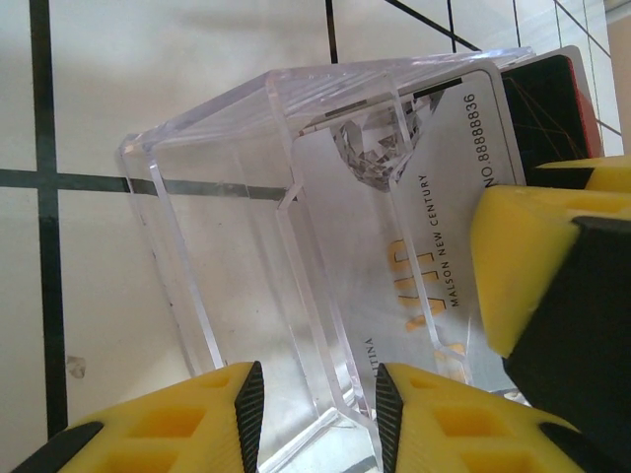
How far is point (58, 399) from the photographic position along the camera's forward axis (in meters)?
0.088

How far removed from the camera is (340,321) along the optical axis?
12.0 centimetres

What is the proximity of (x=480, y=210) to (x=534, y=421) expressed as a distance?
5.4cm

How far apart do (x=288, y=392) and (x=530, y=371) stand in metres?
0.076

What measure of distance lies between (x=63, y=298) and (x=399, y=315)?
8.8 cm

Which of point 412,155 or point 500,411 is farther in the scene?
point 412,155

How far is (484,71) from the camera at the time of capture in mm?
101

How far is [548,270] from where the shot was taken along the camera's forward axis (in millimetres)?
69

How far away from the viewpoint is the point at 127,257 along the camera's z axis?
0.331 ft

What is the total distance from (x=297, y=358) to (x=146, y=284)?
56 mm

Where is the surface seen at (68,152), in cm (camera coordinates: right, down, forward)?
(-6.0, -2.1, 9.5)

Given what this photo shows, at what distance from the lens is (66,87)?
0.096 metres

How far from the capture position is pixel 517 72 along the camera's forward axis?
0.119 metres

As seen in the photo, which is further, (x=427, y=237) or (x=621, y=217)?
(x=427, y=237)

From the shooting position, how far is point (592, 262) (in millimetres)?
63

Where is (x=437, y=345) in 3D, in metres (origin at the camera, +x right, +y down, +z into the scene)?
(0.036, 0.031, 0.115)

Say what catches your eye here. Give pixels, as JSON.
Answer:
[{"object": "clear case", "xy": [227, 197]}]
